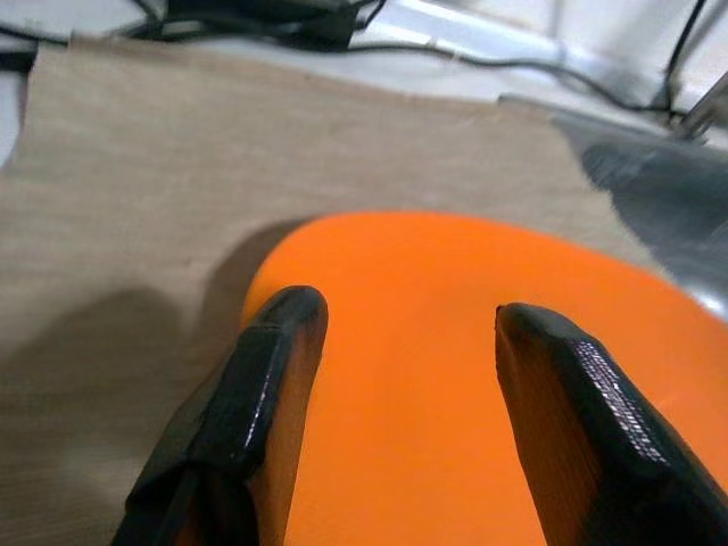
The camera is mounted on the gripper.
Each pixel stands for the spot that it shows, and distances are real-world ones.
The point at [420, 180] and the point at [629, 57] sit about 0.374 m from each other.
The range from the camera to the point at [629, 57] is 0.483 m.
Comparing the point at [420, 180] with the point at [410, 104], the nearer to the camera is the point at [420, 180].
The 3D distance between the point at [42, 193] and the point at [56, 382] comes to 0.083 m.
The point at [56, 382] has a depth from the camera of 0.130 m.
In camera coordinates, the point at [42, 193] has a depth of 0.174 m.
